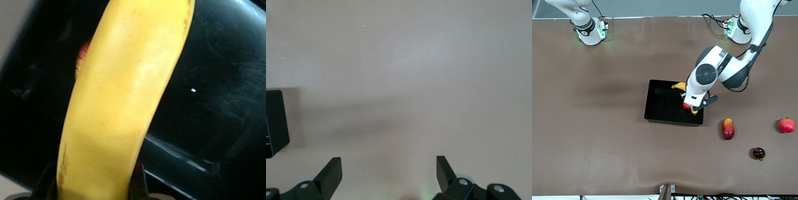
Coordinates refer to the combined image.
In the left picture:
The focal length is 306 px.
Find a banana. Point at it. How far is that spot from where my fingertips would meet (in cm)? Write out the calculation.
Where the fingertips would meet: pixel (94, 191), depth ≈ 16.4 cm
Banana: pixel (122, 120), depth ≈ 12.0 cm
Forward = object depth - fingertip depth = 12.0 - 16.4 = -4.4 cm
Right of the fingertips ≈ 1.4 cm
Down from the fingertips ≈ -4.5 cm
Distance = √(forward² + right² + down²) = √((-4.4)² + 1.4² + (-4.5)²) = 6.4 cm
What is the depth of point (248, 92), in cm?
30.8
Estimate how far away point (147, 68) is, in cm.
11.4
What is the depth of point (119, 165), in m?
0.126
